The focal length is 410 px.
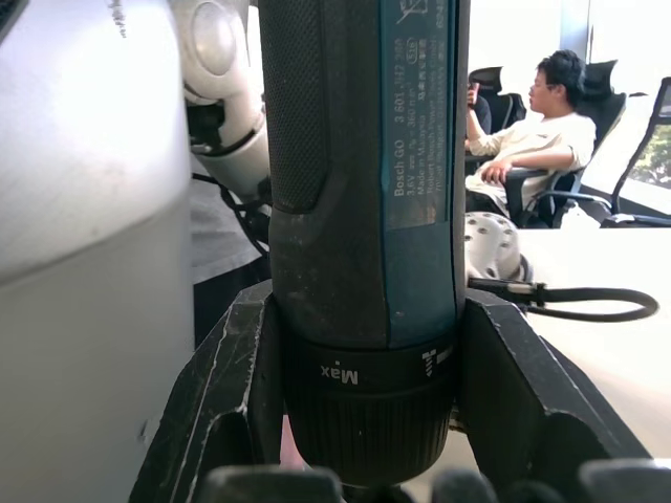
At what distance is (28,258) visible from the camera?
0.412 feet

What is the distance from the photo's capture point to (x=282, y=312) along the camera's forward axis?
8.0 centimetres

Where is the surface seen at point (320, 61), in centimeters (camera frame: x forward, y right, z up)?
(6.2, -0.3, 2.8)

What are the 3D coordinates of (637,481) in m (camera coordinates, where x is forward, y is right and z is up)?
(0.048, 0.035, -0.027)

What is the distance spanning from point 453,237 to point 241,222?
29.5cm

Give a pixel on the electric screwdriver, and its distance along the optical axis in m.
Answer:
(366, 399), 0.077 m

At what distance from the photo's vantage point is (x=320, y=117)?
0.211ft

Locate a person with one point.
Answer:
[524,136]

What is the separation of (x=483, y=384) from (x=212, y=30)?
0.736 ft

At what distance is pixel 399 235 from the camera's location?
0.222 ft

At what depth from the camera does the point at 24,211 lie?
0.124m

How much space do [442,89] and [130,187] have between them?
134mm

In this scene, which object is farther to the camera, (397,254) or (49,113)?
(49,113)

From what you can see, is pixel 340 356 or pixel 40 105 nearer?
pixel 340 356

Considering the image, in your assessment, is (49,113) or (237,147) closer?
(49,113)

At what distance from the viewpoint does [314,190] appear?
6.8cm

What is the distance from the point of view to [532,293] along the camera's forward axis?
160 millimetres

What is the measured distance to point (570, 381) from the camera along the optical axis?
0.060 metres

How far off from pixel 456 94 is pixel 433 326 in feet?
0.130
